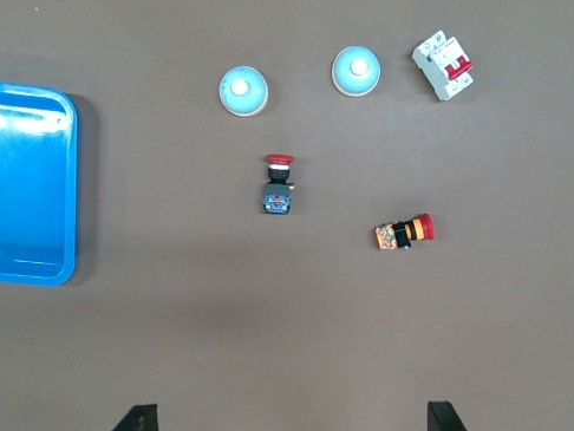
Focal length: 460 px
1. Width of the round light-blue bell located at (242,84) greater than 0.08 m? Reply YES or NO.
NO
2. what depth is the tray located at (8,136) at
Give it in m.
Roughly 0.613 m.
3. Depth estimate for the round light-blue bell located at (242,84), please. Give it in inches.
22.6 in.
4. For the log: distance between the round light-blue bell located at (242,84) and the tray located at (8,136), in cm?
Close to 33.1 cm.
